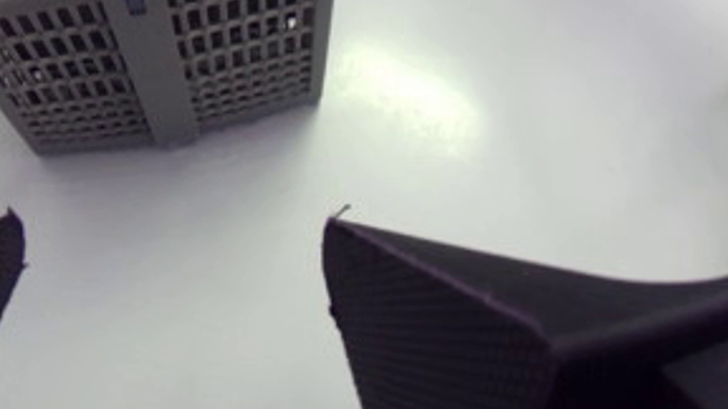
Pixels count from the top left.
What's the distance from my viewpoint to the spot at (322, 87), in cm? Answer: 26.1 centimeters
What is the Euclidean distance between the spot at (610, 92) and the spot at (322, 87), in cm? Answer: 16.6 centimeters
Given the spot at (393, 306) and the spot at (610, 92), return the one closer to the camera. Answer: the spot at (393, 306)
